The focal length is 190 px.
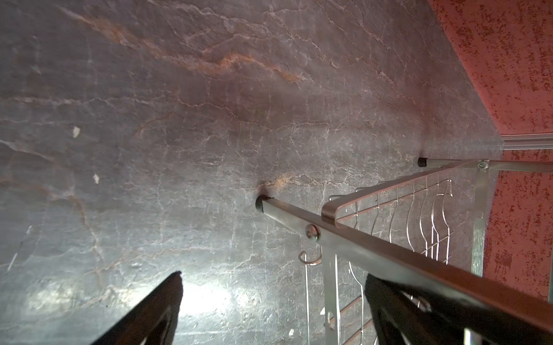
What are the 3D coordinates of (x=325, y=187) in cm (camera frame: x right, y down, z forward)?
(6.1, 1.8, 23.1)

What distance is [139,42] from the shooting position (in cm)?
13.4

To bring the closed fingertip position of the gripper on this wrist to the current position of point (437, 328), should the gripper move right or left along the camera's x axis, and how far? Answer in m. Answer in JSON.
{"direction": "right", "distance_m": 0.052}

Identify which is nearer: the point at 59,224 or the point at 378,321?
the point at 378,321

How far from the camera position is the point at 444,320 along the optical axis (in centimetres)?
6.4

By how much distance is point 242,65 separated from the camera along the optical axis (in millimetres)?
171

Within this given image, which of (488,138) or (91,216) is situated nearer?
(91,216)

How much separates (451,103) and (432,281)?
471 mm

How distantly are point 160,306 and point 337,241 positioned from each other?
83 millimetres

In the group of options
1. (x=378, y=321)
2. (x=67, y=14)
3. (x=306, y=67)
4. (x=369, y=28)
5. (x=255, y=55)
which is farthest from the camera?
(x=369, y=28)

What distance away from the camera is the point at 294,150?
0.205 metres

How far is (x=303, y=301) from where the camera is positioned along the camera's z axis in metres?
0.225

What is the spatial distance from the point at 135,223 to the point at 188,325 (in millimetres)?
94

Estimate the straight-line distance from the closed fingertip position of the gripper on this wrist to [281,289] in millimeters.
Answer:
133

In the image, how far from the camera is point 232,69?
167 mm

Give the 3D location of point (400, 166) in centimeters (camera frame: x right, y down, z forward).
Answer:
(20.0, -0.6, 31.0)

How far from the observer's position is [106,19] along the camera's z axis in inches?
4.91

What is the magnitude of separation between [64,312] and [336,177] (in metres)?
0.253

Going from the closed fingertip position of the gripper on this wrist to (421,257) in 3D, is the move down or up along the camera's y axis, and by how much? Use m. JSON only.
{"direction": "up", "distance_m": 0.019}

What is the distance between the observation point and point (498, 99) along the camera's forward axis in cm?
48.7

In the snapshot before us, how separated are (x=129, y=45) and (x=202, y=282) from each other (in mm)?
177

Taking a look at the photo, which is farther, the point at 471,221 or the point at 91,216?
the point at 471,221

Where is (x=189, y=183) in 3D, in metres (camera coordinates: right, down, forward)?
(-0.068, 0.009, 0.156)

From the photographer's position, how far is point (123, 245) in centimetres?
13.7

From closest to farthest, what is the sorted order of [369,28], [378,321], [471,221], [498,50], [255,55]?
[378,321]
[255,55]
[369,28]
[498,50]
[471,221]

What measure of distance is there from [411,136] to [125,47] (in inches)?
14.91

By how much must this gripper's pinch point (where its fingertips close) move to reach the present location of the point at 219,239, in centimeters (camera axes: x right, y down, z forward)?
(-4.8, 0.6, 7.6)
